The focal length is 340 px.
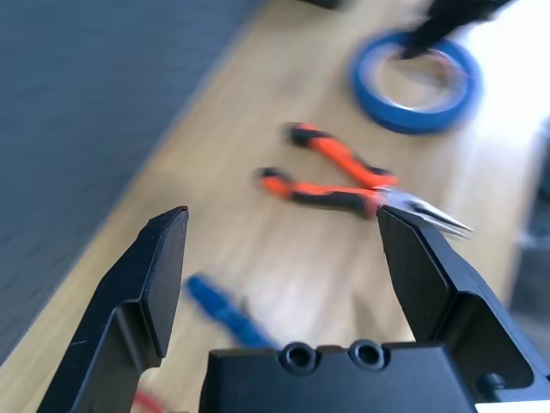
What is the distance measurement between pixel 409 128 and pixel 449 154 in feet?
0.13

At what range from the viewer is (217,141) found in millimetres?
296

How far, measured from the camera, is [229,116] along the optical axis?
1.006 feet

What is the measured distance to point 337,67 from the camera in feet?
1.08

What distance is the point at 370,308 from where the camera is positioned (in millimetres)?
240

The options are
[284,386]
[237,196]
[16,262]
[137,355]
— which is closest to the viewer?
[284,386]

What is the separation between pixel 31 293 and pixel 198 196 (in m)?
0.13

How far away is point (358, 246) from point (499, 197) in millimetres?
124

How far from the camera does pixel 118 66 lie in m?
0.21

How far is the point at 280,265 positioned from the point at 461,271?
6.87 inches

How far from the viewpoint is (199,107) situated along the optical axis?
310 millimetres

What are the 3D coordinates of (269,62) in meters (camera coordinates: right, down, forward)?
(-0.005, -0.145, 0.335)

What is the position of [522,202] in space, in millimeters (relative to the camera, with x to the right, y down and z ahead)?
(199, -5, 270)

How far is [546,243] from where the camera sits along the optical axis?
0.28 meters

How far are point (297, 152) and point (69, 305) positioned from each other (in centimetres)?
21.1

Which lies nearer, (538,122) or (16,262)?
(16,262)

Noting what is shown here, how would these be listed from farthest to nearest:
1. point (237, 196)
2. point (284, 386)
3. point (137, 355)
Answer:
1. point (237, 196)
2. point (137, 355)
3. point (284, 386)

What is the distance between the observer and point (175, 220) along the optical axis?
11.3cm

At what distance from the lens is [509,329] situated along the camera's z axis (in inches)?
2.84

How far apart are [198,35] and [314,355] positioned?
28.3cm

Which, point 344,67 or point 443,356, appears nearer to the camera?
point 443,356

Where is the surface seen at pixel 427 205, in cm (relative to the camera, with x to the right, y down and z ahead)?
(12.0, -0.3, 26.4)

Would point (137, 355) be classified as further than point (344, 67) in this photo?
No
